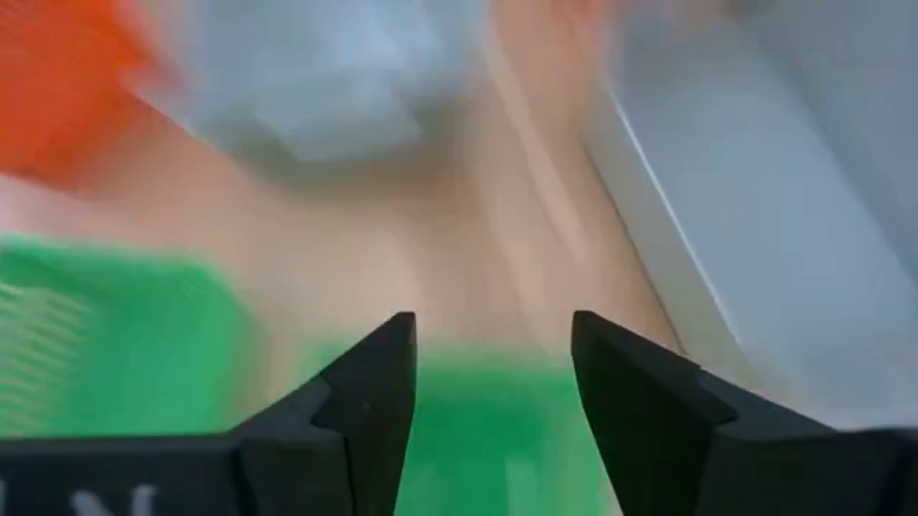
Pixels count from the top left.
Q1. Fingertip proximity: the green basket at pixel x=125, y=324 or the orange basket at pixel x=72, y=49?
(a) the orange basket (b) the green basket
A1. (b) the green basket

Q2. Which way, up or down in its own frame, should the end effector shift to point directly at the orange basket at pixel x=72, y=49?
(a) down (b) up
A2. (b) up

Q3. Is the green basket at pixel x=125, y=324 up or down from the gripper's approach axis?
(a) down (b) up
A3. (a) down

